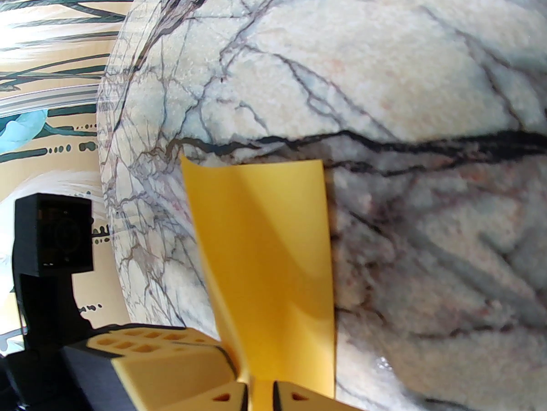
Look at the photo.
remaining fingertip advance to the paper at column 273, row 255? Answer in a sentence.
Moving straight along its axis, the tool tip reaches the level of the paper at column 273, row 255 after 4.5 centimetres.

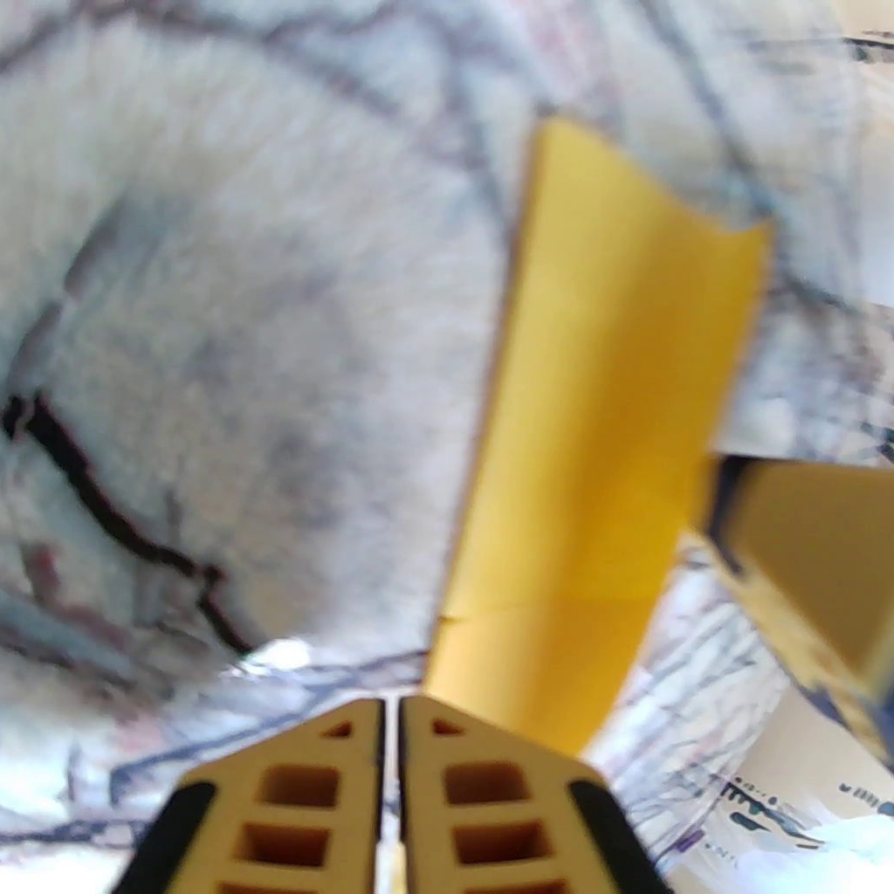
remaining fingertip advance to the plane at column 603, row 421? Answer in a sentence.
Moving straight along its axis, the tool tip reaches the level of the plane at column 603, row 421 after 5.0 centimetres.

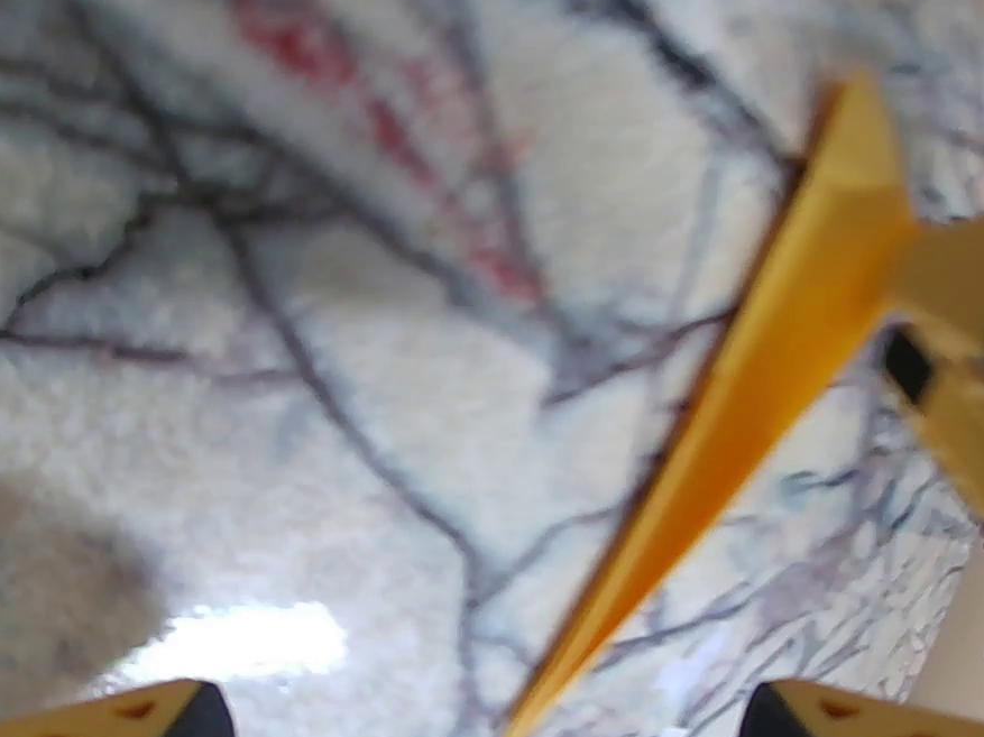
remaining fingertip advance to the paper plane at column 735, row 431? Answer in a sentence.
Moving straight along its axis, the tool tip reaches the level of the paper plane at column 735, row 431 after 8.4 centimetres.

